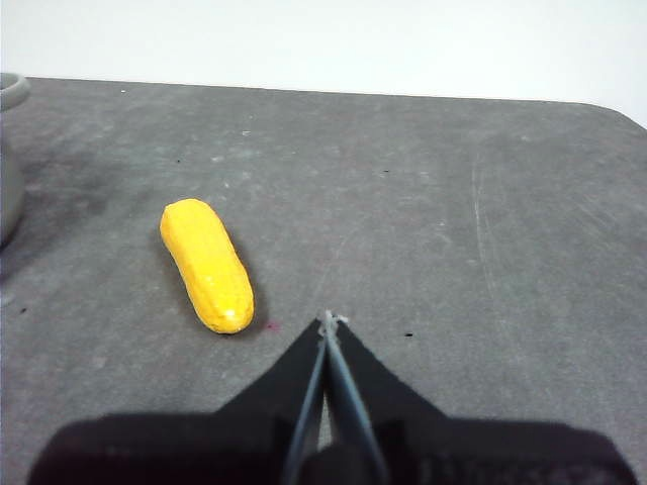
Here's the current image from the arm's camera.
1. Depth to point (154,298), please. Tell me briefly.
The distance between the lens and point (154,298) is 31.5 cm.
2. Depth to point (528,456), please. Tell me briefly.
The distance between the lens and point (528,456) is 5.3 cm.
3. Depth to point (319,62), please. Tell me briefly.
The distance between the lens and point (319,62) is 70.6 cm.
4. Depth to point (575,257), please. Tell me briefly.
The distance between the lens and point (575,257) is 37.9 cm.
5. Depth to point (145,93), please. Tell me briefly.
The distance between the lens and point (145,93) is 68.5 cm.
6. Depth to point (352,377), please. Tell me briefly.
The distance between the lens and point (352,377) is 9.3 cm.
